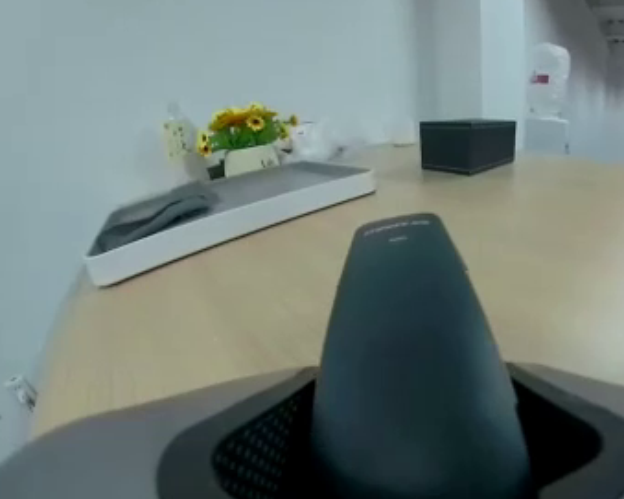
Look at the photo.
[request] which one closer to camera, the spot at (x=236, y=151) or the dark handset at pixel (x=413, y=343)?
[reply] The dark handset at pixel (x=413, y=343)
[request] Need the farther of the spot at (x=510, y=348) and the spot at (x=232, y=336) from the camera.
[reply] The spot at (x=232, y=336)
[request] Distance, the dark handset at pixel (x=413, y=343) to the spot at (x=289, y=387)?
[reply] 1.8 inches
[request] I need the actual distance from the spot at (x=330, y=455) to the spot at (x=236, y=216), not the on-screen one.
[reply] 11.8 inches
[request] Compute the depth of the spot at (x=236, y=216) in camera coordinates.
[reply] 13.5 inches
